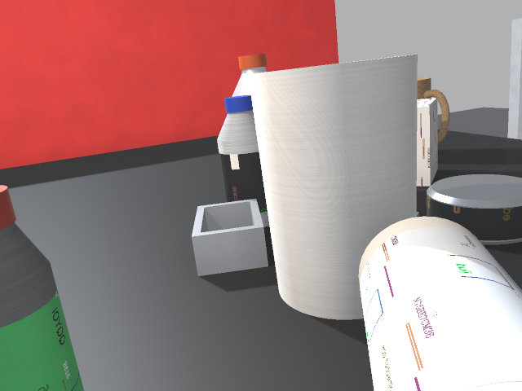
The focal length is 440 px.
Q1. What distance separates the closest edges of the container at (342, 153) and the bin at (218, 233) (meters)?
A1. 0.019

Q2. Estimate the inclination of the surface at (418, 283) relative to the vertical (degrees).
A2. 67

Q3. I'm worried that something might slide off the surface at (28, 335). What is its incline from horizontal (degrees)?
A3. 90

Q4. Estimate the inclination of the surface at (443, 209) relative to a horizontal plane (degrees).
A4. 90

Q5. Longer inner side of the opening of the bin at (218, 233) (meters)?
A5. 0.067

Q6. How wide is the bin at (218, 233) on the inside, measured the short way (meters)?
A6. 0.041

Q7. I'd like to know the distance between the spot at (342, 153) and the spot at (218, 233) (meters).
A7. 0.135

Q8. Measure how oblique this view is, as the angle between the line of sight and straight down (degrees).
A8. 74

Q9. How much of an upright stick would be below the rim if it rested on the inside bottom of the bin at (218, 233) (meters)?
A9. 0.026

